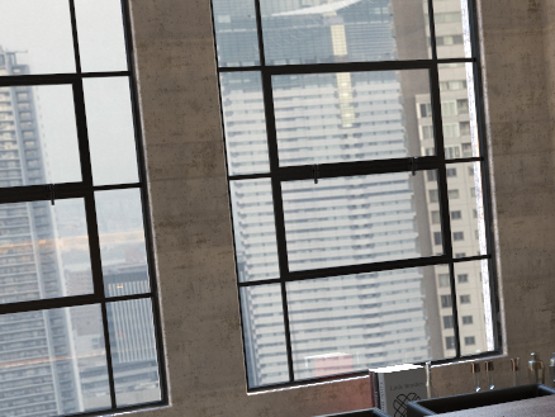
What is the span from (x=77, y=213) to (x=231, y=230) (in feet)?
2.89

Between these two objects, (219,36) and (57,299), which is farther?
(219,36)

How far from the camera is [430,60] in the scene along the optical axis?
7105 millimetres

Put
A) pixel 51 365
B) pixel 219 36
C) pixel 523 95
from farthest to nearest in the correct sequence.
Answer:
pixel 523 95 > pixel 219 36 > pixel 51 365

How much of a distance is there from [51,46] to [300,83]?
4.86 feet

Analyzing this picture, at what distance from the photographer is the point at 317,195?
6.79 m

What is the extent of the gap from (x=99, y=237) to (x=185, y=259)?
0.50m

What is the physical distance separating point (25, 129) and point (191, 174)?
947 millimetres

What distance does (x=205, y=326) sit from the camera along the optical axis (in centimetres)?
642

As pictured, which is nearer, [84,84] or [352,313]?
[84,84]

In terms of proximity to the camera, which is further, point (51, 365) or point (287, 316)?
point (287, 316)

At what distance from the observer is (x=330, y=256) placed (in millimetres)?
6806

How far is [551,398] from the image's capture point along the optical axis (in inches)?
186

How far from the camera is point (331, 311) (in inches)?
268

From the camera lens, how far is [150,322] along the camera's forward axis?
6379 mm

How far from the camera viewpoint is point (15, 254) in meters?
6.12

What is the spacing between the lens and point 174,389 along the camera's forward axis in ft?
20.8

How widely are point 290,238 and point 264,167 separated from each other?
450mm

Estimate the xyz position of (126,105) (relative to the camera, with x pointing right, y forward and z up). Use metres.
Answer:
(-0.85, 6.39, 0.57)

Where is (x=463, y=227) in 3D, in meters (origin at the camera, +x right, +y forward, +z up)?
(1.18, 7.16, -0.12)

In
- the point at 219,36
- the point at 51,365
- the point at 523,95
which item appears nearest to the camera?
the point at 51,365

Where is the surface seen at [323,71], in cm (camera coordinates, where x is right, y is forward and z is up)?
(28, 683, 81)

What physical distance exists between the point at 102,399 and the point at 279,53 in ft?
7.46
